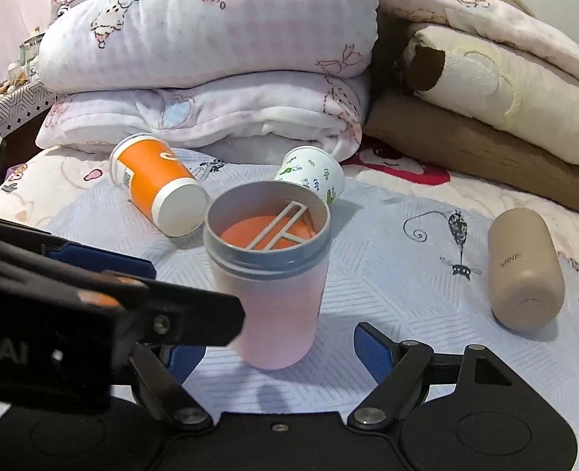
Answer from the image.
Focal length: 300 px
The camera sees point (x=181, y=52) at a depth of 356 millimetres.
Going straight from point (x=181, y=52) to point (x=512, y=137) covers 555 millimetres.
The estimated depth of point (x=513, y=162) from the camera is 414 millimetres.
